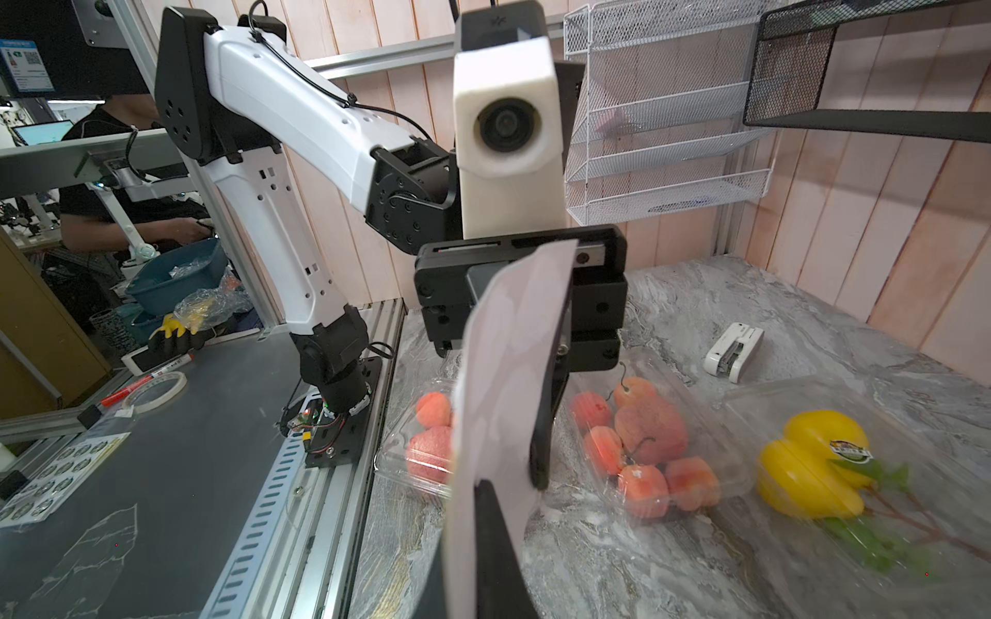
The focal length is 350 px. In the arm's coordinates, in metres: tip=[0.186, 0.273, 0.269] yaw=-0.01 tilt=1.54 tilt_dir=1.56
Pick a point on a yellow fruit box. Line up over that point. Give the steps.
Yellow fruit box: pixel (814, 465)
Spot straight below the gripper: (477, 502)
Offset right in the image ≈ 0.255 m
Offset up in the image ≈ 0.136 m
Image right, in the arm's axes = (cos(yaw), sin(yaw)) = (cos(-0.01), sin(-0.01)) = (1.000, -0.010)
Image up, in the arm's axes = (-sin(yaw), cos(yaw)) = (0.010, 1.000)
Move = offset right · image right + offset up · image up = 0.255 · (1.000, -0.010) + 0.136 · (0.010, 1.000) = (0.256, 0.133) m
Goal = tip + move = (0.186, 0.273) + (0.256, 0.133) = (0.442, 0.406) m
Length of the move = √(0.256² + 0.133²) = 0.288 m
Already lined up (within 0.02 m)? 0.288 ≥ 0.02, so no
